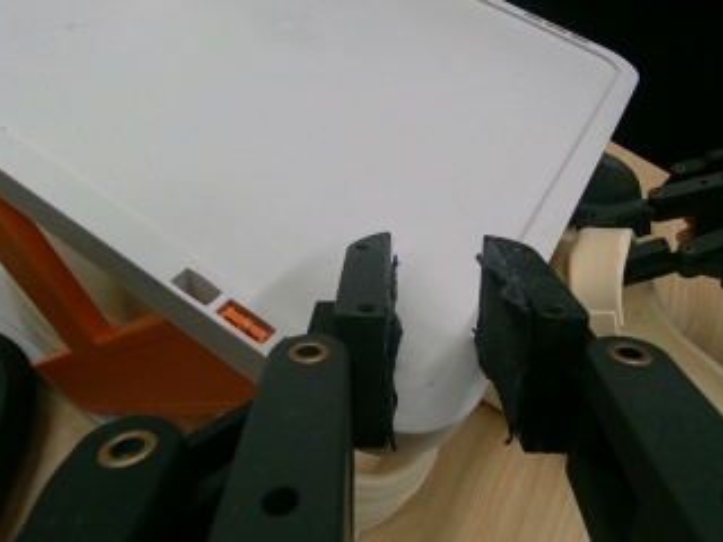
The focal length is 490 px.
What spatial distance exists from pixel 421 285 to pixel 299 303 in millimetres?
31

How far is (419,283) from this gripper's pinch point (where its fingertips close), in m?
0.01

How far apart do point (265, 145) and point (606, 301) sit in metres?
0.19

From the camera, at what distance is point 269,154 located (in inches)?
5.72

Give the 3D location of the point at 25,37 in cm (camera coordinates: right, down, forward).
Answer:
(-10.4, -7.2, 15.7)

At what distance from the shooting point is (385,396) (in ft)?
0.25

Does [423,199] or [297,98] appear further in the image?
[297,98]

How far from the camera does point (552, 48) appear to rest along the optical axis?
23.9 centimetres

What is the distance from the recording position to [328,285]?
117 mm

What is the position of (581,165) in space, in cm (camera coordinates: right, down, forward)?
(7.8, -3.7, 16.8)

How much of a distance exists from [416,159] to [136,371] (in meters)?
0.11

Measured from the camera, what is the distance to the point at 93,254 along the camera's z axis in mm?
113

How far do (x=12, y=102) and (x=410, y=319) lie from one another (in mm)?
122

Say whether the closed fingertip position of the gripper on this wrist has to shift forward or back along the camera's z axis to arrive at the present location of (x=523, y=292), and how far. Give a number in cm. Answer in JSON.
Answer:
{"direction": "back", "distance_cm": 3.2}

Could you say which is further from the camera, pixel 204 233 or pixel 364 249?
pixel 204 233

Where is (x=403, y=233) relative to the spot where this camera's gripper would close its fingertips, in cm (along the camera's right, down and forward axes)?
(-0.5, -1.2, 2.3)

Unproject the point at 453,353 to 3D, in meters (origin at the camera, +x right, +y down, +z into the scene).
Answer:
(0.021, 0.019, 0.110)

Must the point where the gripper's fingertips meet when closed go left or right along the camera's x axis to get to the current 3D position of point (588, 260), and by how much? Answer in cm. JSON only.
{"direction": "right", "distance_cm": 10.5}

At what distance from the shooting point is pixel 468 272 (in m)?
0.13

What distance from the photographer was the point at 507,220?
14.5cm

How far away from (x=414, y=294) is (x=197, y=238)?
0.177ft

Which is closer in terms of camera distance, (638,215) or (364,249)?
(364,249)

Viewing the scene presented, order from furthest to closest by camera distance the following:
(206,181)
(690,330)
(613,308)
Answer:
(690,330), (613,308), (206,181)

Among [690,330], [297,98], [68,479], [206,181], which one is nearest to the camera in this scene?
[68,479]

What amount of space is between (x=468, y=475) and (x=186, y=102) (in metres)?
0.23

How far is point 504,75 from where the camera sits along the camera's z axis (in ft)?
0.69

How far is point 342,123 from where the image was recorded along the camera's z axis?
163 mm
